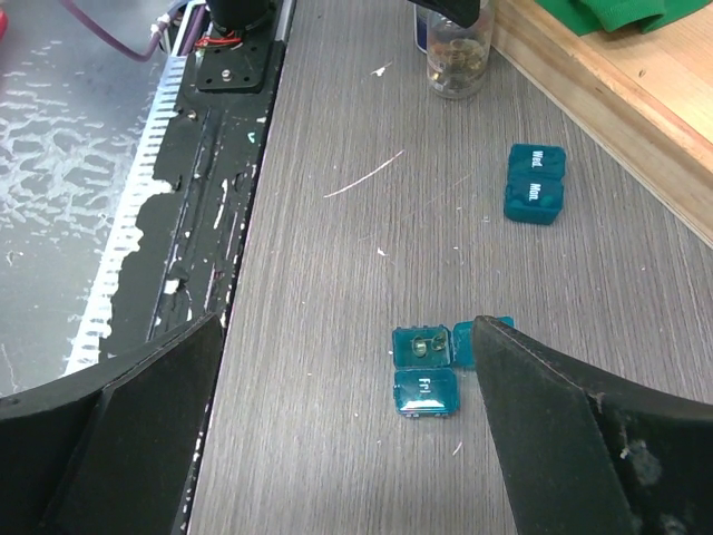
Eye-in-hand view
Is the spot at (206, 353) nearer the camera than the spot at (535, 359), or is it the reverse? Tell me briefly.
the spot at (535, 359)
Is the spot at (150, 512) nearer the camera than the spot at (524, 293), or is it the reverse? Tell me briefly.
the spot at (150, 512)
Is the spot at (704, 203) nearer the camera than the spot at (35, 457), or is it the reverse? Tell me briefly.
the spot at (35, 457)
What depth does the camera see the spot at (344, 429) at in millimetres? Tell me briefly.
It's roughly 300 millimetres from the lens.
